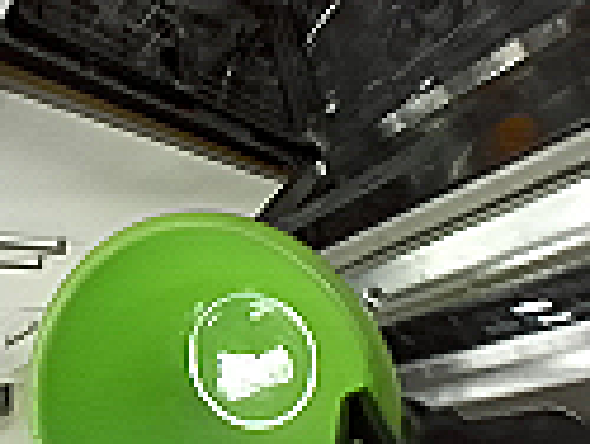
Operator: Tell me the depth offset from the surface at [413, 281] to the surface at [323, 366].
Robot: -0.065 metres, approximately.
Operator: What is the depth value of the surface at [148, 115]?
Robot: About 0.613 metres from the camera.
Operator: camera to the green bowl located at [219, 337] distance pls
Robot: 0.209 metres or so.
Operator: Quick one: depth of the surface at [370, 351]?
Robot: The surface at [370, 351] sits about 0.153 metres away.
